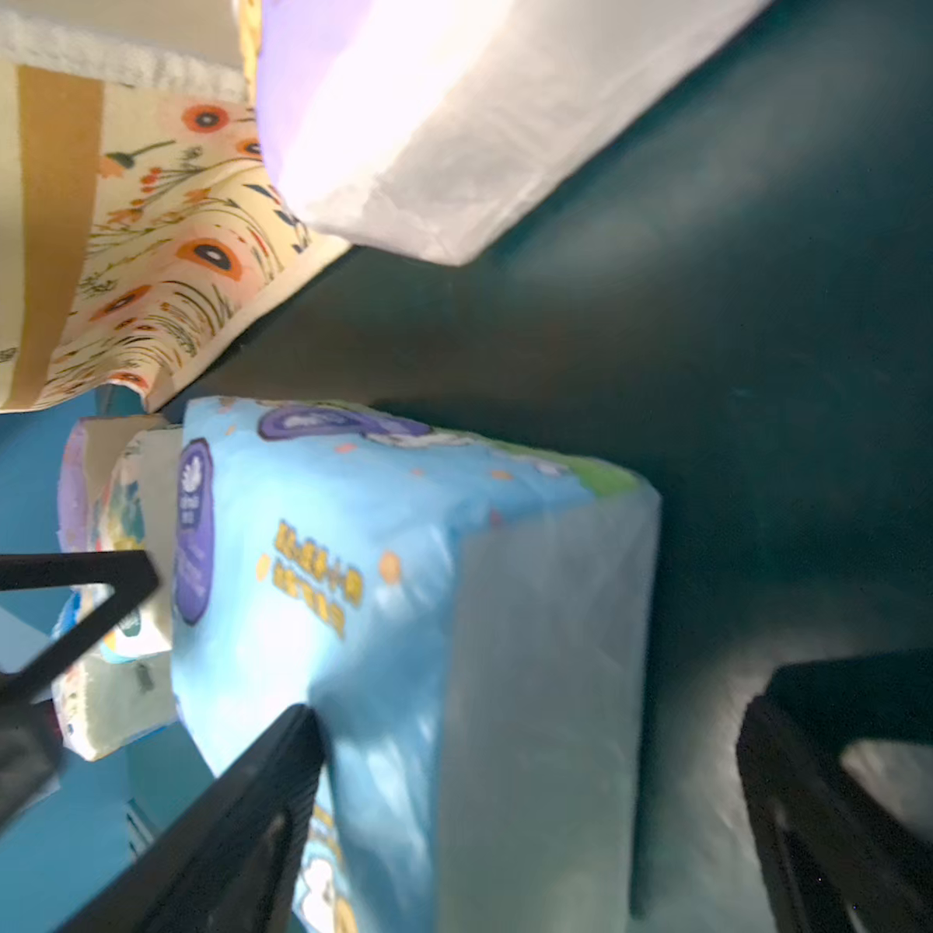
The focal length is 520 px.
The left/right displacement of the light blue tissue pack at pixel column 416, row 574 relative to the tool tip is 0.02 m left.
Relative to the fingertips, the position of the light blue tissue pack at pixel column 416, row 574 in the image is higher.
